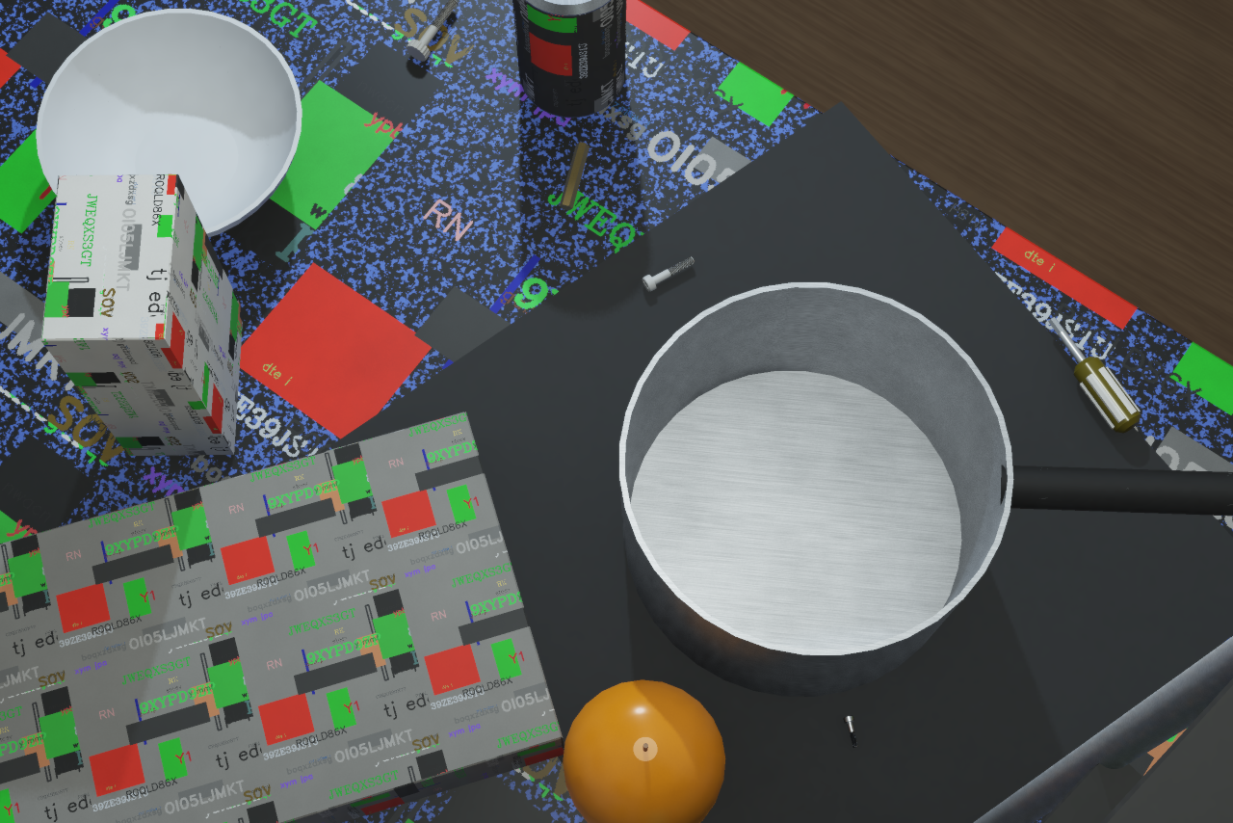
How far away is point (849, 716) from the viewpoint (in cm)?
97.9

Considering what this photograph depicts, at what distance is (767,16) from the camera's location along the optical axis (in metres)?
1.971

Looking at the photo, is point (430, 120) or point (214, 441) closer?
point (214, 441)

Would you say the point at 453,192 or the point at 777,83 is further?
the point at 777,83

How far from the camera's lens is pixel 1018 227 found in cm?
188.3

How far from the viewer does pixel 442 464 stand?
38.65 inches

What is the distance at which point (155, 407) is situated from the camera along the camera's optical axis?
96.4 cm

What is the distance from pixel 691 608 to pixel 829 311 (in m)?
0.190

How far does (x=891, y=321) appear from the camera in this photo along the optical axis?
3.152ft

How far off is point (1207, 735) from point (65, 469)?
0.733 meters

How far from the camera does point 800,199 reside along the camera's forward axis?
43.10 inches

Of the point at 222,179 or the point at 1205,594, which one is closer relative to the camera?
the point at 1205,594

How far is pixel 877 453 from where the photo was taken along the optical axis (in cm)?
103.4

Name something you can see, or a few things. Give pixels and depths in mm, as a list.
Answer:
- pot [831,487]: 1027 mm
- bolt [666,274]: 1069 mm

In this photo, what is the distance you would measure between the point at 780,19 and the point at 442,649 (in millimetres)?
1194

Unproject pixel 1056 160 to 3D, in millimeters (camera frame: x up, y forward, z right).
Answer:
(266, 1911, 466)

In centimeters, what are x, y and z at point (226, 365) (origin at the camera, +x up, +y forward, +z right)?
(2.6, 102.0, -22.0)

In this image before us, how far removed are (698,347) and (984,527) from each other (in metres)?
0.179
